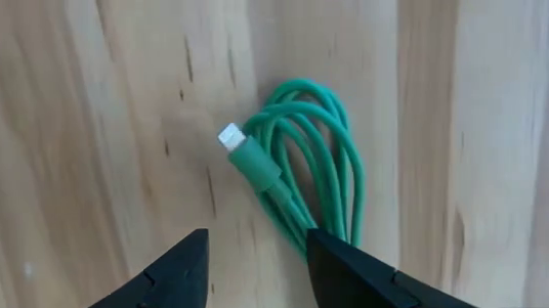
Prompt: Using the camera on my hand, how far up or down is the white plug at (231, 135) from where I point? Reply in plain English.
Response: Approximately 3.3 centimetres up.

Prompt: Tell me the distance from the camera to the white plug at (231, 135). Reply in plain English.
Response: Roughly 10.7 centimetres.

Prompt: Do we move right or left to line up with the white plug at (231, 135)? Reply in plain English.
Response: That's left.

